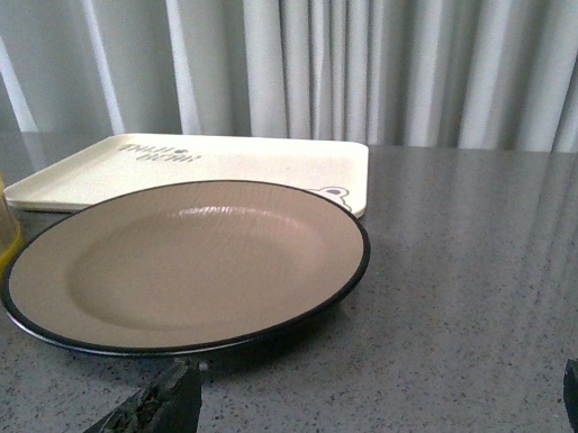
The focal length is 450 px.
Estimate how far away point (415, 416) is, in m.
0.23
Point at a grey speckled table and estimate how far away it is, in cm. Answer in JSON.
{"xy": [505, 268], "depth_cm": 37.5}
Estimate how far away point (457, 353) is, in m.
0.28
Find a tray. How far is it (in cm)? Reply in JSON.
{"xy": [256, 170], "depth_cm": 57.9}
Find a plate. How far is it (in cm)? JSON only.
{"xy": [190, 260], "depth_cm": 33.3}
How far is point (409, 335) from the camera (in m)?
0.29
